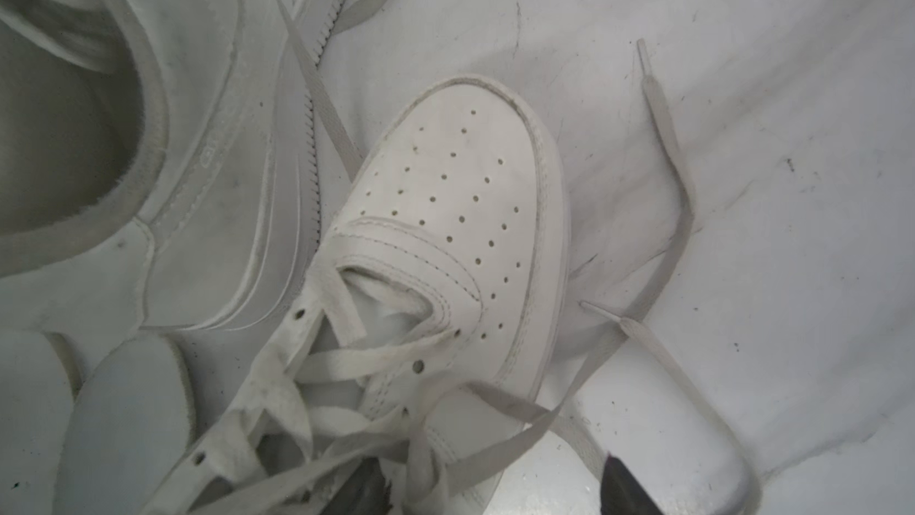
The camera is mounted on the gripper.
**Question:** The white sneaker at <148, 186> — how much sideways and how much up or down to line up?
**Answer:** 11.2 cm left and 5.7 cm up to line up with the white sneaker at <148, 186>.

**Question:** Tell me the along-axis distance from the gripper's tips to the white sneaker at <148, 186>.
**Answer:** Looks like 5.5 cm.

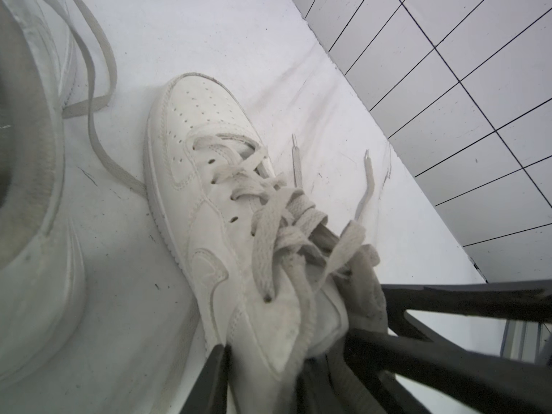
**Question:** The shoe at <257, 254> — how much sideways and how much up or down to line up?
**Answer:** 0.1 cm right and 3.8 cm up to line up with the shoe at <257, 254>.

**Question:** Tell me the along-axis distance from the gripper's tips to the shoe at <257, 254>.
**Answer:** Looks like 0.9 cm.

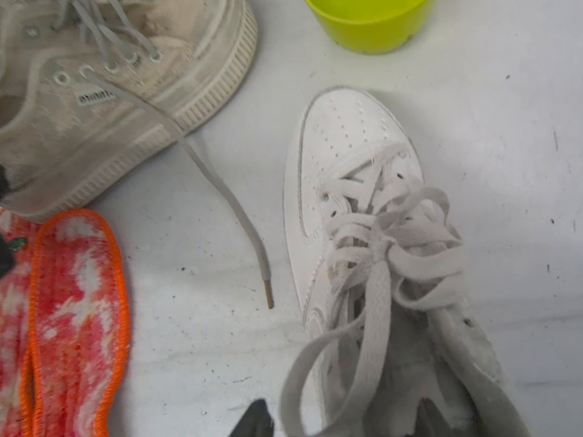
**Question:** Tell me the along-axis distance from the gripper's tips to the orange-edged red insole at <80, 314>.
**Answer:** Looks like 13.6 cm.

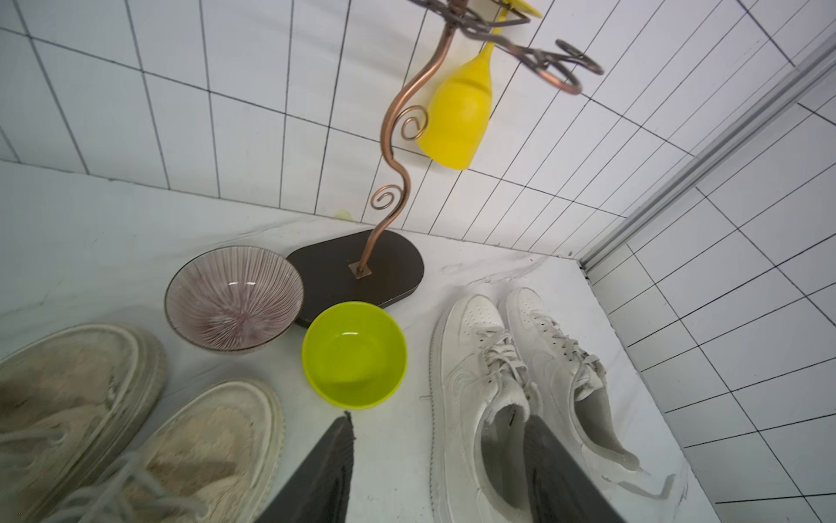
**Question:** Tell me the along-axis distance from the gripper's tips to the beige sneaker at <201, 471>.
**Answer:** Looks like 6.5 cm.

